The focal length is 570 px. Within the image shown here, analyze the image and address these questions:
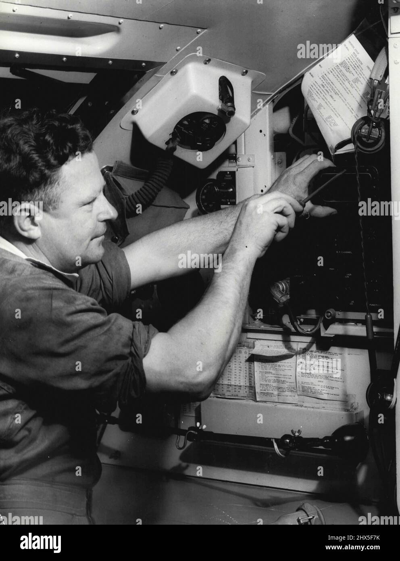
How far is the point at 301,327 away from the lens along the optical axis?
208 cm

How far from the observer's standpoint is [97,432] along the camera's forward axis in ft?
8.01

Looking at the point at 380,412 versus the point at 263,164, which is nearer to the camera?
the point at 380,412

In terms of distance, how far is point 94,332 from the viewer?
1.40m

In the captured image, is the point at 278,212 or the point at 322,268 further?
the point at 322,268

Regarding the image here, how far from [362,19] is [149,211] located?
0.99m

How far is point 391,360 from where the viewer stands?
1930mm

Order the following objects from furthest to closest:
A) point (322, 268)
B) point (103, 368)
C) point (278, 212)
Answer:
1. point (322, 268)
2. point (278, 212)
3. point (103, 368)

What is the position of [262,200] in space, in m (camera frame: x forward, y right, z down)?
(1.65, 0.18, -0.23)

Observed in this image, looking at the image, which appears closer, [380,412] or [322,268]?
[380,412]

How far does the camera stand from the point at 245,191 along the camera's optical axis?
2.19 m

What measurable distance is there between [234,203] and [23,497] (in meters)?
1.26

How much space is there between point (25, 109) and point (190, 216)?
0.78 meters

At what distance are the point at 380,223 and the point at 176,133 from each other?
773 mm

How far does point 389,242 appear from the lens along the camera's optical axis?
1.89 meters

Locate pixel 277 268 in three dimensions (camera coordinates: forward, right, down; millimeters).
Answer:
(2109, 288, -43)

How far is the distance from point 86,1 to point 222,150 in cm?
70

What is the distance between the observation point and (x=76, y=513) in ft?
5.57

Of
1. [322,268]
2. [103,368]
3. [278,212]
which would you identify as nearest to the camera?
[103,368]

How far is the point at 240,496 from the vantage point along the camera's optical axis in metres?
2.14

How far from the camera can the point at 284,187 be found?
6.14 ft

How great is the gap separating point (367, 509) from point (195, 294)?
3.25ft

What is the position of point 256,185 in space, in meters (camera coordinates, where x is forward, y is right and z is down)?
(2.18, 0.22, -0.37)
